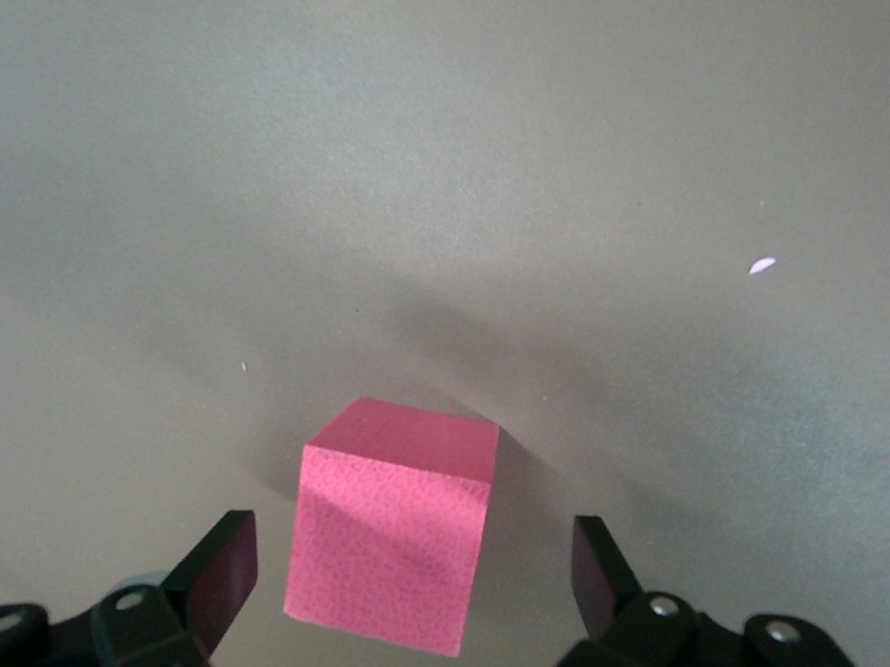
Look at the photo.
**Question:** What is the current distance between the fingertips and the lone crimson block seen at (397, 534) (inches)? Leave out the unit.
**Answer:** 0.3

